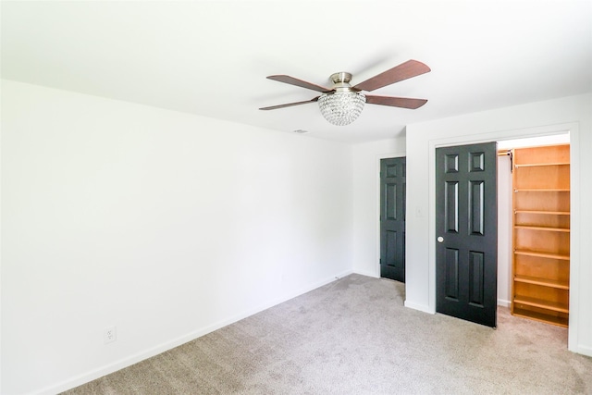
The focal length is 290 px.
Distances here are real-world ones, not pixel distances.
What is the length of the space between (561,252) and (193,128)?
170 inches

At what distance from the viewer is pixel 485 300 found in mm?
3104

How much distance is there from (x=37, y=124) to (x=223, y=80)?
4.61 ft

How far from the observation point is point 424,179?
349 cm

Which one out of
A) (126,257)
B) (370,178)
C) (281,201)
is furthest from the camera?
(370,178)

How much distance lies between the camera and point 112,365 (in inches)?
95.1

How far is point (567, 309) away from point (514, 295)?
0.47 metres

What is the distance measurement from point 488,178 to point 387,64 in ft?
6.71

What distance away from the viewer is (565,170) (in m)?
3.24

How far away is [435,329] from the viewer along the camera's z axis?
3033 millimetres

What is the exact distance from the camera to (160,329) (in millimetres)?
2723

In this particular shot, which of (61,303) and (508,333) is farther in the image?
(508,333)

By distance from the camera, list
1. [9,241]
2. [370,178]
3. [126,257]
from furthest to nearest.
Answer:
[370,178] → [126,257] → [9,241]

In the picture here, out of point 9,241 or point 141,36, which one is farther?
point 9,241

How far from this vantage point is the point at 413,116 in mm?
3148

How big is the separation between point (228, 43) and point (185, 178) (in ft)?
5.45

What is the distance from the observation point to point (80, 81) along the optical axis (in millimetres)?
2059

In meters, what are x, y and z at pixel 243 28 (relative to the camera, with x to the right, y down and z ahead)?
(-0.26, -0.84, 1.42)

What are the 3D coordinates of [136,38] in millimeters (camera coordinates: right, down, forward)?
(-843, -840, 1509)

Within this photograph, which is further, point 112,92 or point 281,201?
point 281,201

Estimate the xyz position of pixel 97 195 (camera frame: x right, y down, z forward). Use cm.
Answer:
(-164, -2, 236)

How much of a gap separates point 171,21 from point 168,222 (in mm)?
1885

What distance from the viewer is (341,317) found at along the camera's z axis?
11.0 feet
